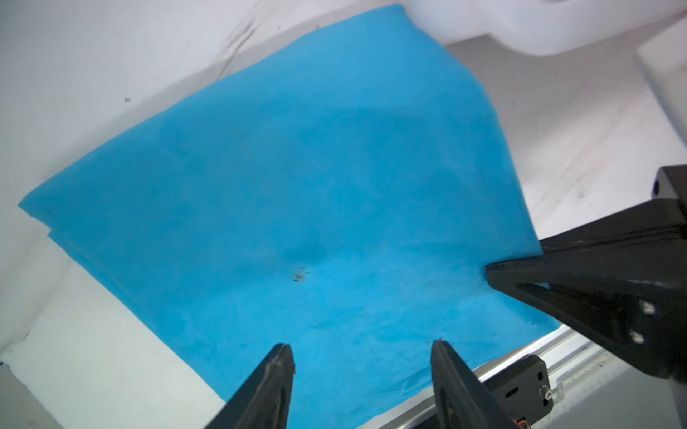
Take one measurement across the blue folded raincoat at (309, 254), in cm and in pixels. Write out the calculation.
Actual size ≈ 24.0 cm
Opposite edges: (217, 82), (391, 408)
Apparent size = √((391 − 217)² + (408 − 82)²) = 370 px
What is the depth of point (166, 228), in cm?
13.2
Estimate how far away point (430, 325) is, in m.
0.17
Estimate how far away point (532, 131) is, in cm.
19.7
